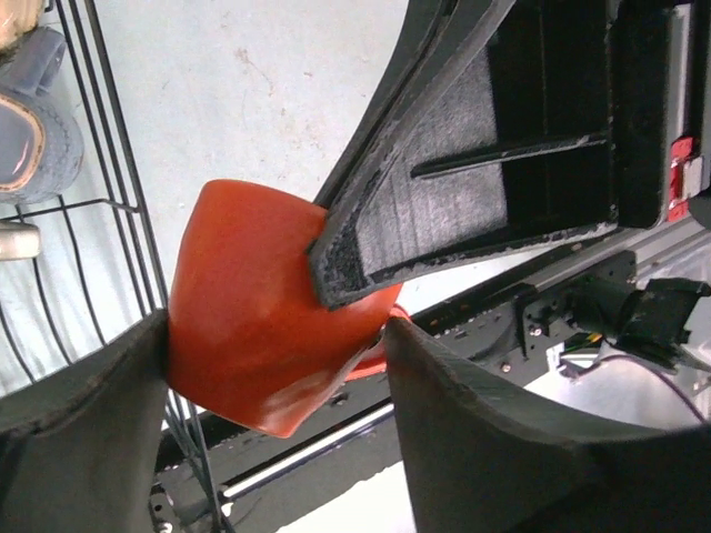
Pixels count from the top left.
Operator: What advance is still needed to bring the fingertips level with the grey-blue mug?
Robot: 0.101 m
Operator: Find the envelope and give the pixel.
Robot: This photo doesn't show any envelope.
